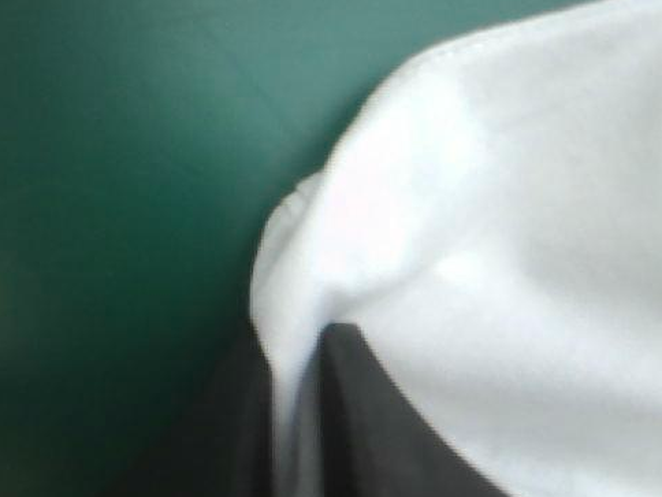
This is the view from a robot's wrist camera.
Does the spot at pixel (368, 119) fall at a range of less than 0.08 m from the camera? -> no
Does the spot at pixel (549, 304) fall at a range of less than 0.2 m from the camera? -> yes
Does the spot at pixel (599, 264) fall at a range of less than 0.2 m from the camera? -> yes
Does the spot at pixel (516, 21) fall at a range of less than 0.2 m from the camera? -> yes
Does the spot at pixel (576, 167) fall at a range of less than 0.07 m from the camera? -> no
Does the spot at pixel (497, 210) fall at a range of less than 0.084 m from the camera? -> no
